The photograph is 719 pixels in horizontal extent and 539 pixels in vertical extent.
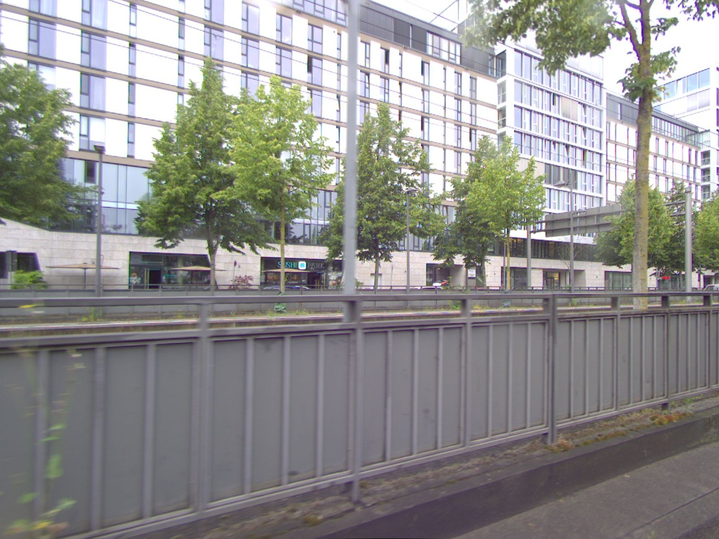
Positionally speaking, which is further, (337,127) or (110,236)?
(110,236)

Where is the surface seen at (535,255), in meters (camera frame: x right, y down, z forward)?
(22.70, -1.74, 55.51)

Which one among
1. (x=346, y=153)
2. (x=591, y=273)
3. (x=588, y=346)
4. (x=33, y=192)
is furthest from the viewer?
(x=591, y=273)

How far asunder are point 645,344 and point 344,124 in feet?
9.54

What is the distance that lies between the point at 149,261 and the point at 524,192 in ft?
91.3

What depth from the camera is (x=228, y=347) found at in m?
8.57

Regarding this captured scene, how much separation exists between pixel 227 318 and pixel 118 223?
1105 inches

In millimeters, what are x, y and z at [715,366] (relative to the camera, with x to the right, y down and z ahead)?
(3371, 884, 3966)

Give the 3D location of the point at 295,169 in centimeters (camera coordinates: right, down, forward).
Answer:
(-213, -325, 1510)

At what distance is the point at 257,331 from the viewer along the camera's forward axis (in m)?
11.1

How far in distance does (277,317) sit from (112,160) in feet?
96.3

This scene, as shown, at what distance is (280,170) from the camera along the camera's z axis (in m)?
13.9

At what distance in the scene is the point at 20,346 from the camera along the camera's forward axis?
8834mm

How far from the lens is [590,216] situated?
104ft

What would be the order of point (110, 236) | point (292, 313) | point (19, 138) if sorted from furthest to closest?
point (110, 236), point (19, 138), point (292, 313)

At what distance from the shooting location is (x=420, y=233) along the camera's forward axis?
2803 centimetres

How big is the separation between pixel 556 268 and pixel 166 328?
5978 centimetres

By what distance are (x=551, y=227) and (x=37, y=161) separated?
3288cm

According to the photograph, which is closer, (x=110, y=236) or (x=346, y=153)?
(x=346, y=153)

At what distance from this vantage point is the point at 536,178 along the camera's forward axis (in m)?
18.0

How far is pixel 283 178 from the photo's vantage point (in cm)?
1458

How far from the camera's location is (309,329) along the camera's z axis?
11725mm

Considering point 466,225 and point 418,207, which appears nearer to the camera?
point 418,207
